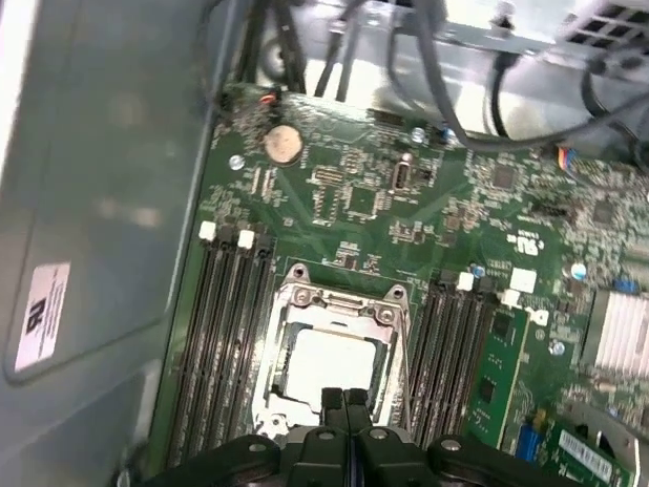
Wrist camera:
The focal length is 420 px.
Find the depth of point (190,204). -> 22 cm
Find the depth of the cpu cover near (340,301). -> 22 cm
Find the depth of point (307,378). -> 22 cm
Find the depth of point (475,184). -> 23 cm
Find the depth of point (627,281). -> 23 cm
